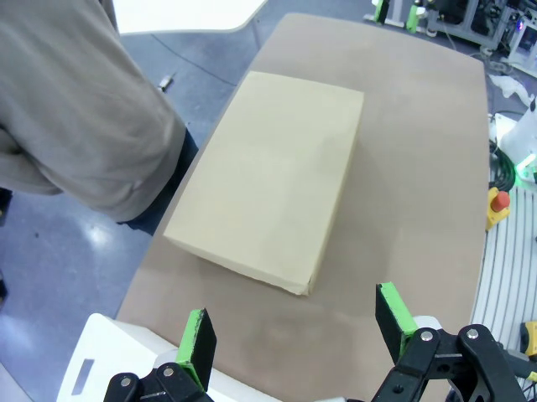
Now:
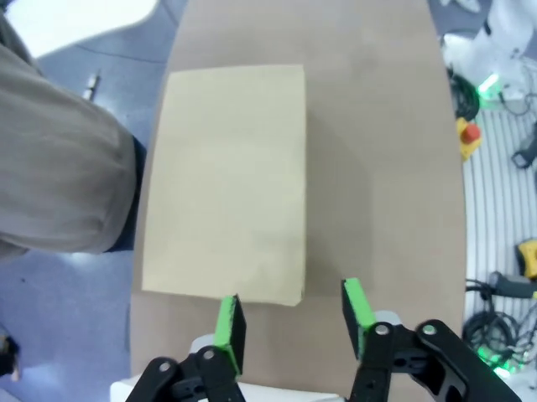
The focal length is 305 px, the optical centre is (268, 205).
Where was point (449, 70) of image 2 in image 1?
[492, 144]
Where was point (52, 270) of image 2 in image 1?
[68, 237]
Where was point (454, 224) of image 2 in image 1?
[467, 275]
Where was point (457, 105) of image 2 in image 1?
[494, 177]
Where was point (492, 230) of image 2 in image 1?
[502, 302]
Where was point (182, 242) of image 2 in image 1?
[215, 203]
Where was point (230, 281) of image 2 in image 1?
[246, 249]
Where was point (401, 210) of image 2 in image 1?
[420, 248]
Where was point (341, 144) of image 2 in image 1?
[380, 175]
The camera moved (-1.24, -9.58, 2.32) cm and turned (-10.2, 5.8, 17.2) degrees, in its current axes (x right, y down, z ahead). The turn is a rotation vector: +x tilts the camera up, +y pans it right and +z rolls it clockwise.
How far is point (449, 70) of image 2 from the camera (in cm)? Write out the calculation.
In image 1: (492, 144)
Lens distortion: too large to triangulate
Depth by eye ≈ 63.2 cm
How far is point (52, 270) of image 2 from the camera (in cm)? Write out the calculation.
In image 1: (68, 237)
Lens distortion: too large to triangulate
Depth by eye ≈ 155.1 cm
